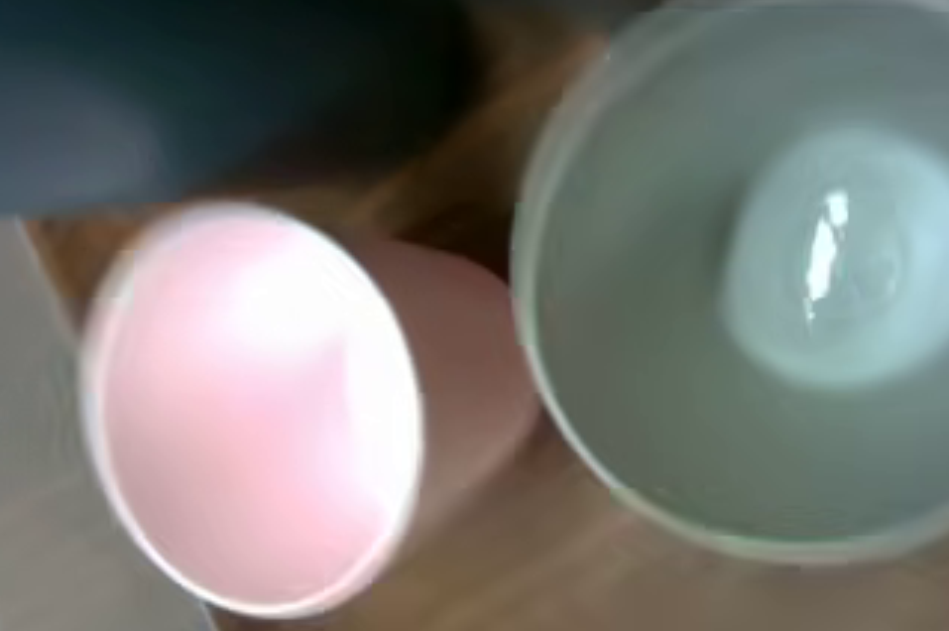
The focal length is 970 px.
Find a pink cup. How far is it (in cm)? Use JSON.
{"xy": [310, 403], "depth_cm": 22.9}
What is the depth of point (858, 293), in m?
0.196
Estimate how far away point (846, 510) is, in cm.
14.0
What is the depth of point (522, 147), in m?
0.228
